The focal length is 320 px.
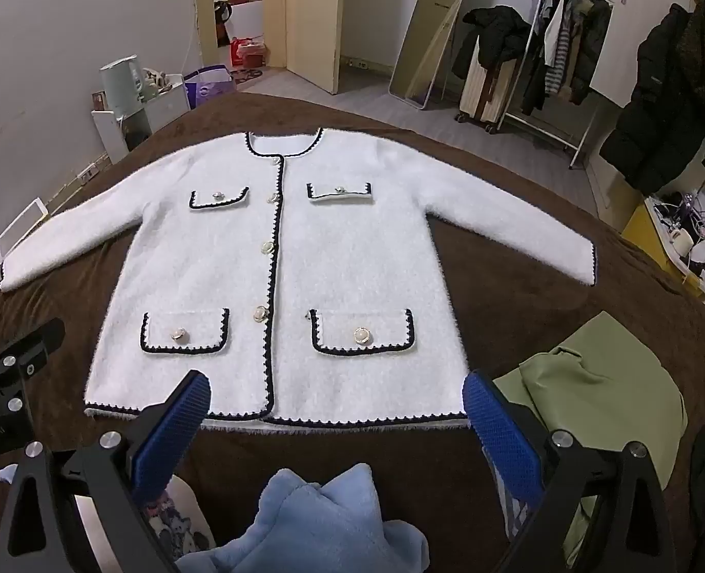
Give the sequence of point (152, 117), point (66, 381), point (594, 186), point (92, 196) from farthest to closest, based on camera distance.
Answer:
point (594, 186) > point (152, 117) > point (92, 196) > point (66, 381)

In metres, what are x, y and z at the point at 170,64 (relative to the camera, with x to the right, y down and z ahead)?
(-0.880, -1.119, 1.102)

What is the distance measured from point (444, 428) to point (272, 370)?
195 millimetres

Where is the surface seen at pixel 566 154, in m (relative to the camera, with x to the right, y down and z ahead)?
(1.446, -0.875, 1.629)

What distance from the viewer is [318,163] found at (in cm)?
46.3

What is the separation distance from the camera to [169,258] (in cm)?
33.9

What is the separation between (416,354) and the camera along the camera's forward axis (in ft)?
1.05

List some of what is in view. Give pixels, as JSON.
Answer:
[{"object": "clothes rack", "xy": [561, 59]}, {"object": "light blue fleece", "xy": [316, 530]}, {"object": "folded olive-green garment", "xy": [607, 387]}, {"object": "mirror", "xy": [439, 23]}]

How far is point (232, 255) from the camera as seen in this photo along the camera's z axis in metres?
0.35

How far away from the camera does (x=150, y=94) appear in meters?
0.88

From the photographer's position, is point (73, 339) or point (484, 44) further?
point (484, 44)

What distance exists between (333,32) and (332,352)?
1.85 metres

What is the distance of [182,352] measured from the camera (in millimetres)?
285

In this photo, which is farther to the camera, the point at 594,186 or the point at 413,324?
the point at 594,186

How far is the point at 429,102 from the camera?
1748mm

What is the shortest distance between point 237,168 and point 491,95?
65.57 inches

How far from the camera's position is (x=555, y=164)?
5.014 feet

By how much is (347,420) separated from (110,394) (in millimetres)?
249
